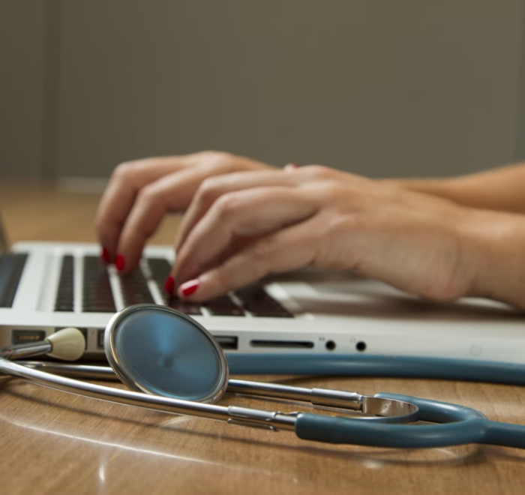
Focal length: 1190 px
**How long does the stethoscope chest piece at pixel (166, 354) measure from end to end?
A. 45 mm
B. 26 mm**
A.

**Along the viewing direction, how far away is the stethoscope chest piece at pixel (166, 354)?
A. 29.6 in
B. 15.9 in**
B.

